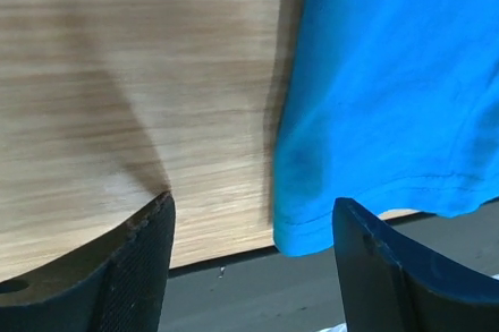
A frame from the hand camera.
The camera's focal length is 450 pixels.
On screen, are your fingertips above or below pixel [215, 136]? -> below
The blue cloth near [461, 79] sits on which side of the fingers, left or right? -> right
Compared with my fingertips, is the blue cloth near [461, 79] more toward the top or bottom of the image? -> top
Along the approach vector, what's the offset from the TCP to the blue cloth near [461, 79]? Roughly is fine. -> 3 cm
